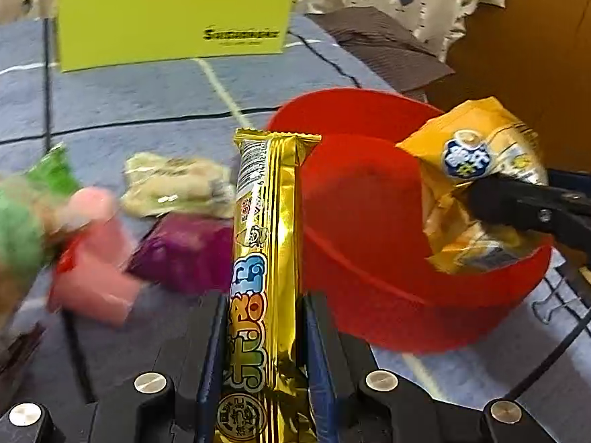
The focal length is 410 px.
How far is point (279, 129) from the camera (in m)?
0.286
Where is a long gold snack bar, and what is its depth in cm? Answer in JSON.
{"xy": [264, 431], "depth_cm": 9.3}
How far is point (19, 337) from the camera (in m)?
0.160
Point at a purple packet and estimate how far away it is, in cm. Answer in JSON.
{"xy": [186, 252], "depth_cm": 21.1}
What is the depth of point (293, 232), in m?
0.126
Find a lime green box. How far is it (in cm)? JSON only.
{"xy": [126, 4], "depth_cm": 37.5}
